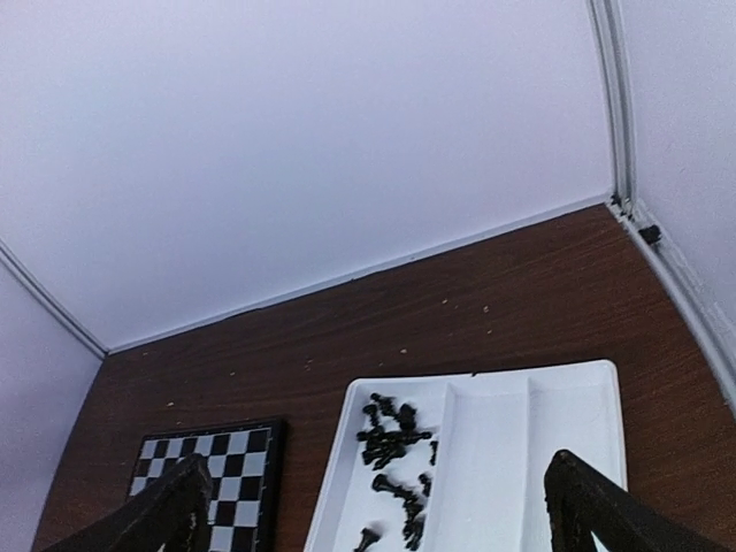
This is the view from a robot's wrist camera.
What advance is still needed to bring the fingertips level with the white tray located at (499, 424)? I need it in cm. A rough figure will do. Just the number.
20
How far is the board located at (244, 453) beyond where the jaws currently end, along the gripper axis? I need it in cm. A rough figure will do. Just the number.
24
